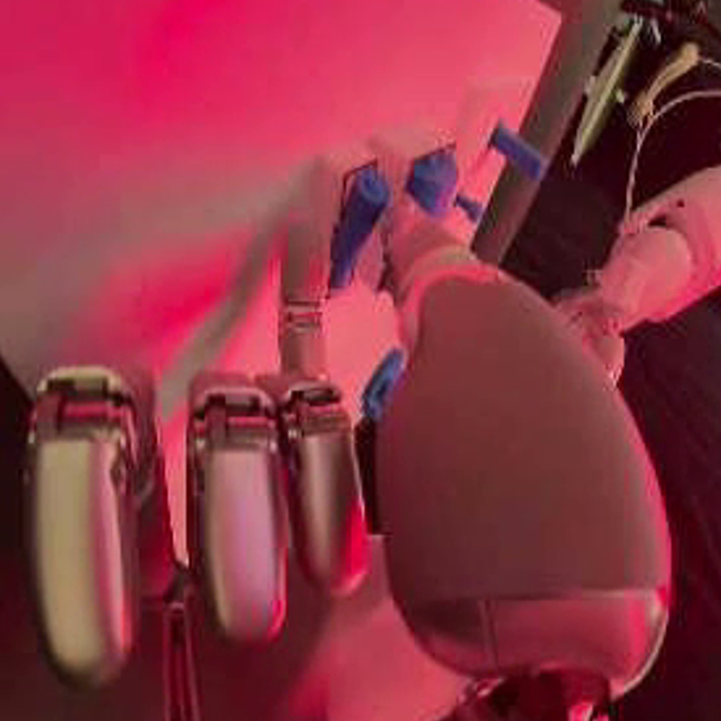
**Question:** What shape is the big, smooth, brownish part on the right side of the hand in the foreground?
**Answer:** It is a rounded oval that narrows toward the top, like a teardrop.

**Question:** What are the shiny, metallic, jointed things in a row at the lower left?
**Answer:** Robot hand fingers

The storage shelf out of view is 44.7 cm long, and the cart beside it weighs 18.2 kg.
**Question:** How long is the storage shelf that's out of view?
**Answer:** The storage shelf is 44.7 cm long.

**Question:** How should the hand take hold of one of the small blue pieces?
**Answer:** Pinch it gently with the fingertips

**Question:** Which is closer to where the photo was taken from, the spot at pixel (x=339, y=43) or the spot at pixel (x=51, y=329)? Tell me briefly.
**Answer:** Pretty sure it's the spot at pixel (x=51, y=329).

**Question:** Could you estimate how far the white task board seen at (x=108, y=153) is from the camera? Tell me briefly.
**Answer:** Depth: 0.064 metres.

